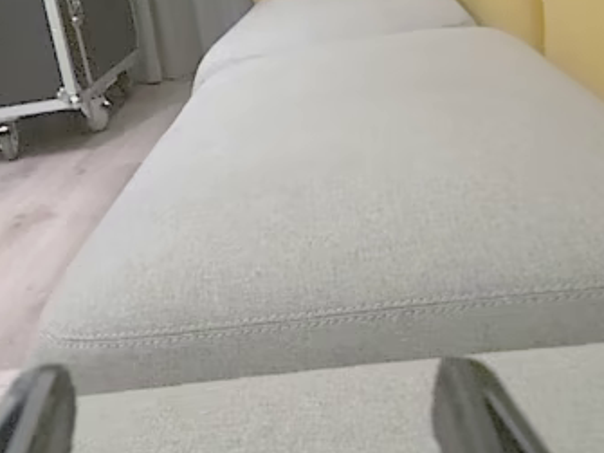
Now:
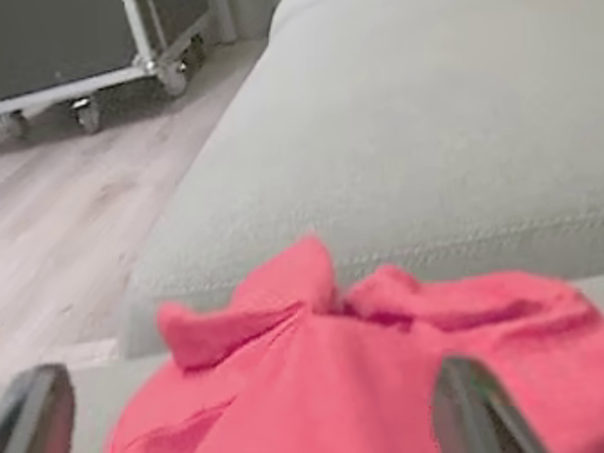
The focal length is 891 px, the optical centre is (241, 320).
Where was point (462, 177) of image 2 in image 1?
[355, 252]
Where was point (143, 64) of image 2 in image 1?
[67, 97]
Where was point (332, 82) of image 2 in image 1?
[247, 146]
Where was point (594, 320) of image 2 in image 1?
hidden
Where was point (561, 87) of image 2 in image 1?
[450, 176]
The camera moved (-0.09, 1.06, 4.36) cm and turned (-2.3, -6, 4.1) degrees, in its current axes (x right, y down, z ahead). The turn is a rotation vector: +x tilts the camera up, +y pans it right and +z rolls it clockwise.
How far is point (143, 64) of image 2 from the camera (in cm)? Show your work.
In image 1: (67, 97)
Lens distortion: small
Corrected for the turn = (67, 97) rotated by (2.3, 6, -4.1) degrees = (144, 72)
Disparity in y = 72 − 64 = 8 px, too small to triangulate
Estimated depth ≈ 255.9 cm
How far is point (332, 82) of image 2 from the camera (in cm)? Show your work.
In image 1: (247, 146)
Lens distortion: small
Corrected for the turn = (247, 146) rotated by (2.3, 6, -4.1) degrees = (327, 104)
Disparity in y = 104 − 82 = 22 px
Pixels from centre = 104 − 320 = -216 px
Depth = (focal length × move down − pixels from centre × move ahead) / disparity = (891 × 1.06 − (-216) × 4.36) / 22 = (944.46 − (-941.76)) / 22 = 1886.22 / 22 = 85.7 cm
